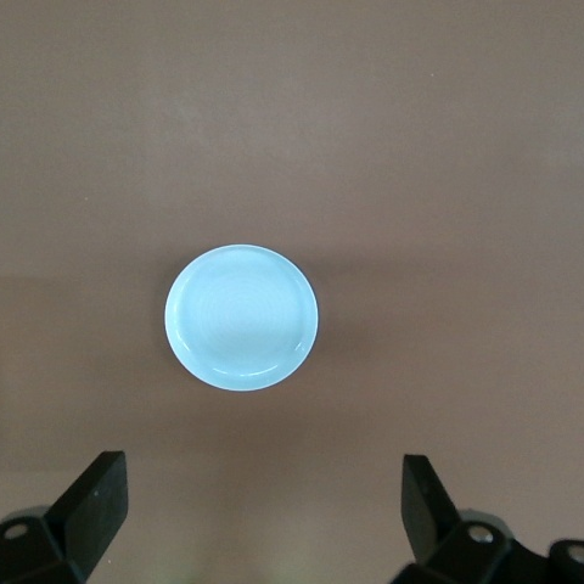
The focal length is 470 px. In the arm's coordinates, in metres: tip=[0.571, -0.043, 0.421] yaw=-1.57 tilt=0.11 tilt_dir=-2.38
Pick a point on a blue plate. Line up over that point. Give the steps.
Blue plate: pixel (241, 310)
Going straight down, the gripper lands at: (260, 275)
Error right in the picture ≈ -0.025 m
Error up in the picture ≈ -0.043 m
Picture right, in the arm's axes = (cos(yaw), sin(yaw)) = (cos(-1.57), sin(-1.57)) = (0.001, -1.000)
Picture up, in the arm's axes = (-sin(yaw), cos(yaw)) = (1.000, 0.001)
Move = error right × picture right + error up × picture up = -0.025 × (0.001, -1.000) + (-0.043) × (1.000, 0.001) = (-0.043, 0.025) m
New position = tip + move = (0.571, -0.043) + (-0.043, 0.025) = (0.528, -0.018) m
Length of the move = √((-0.043)² + 0.025²) = 0.050 m
Lined up to begin with (within 0.02 m)? 0.050 ≥ 0.02, so no
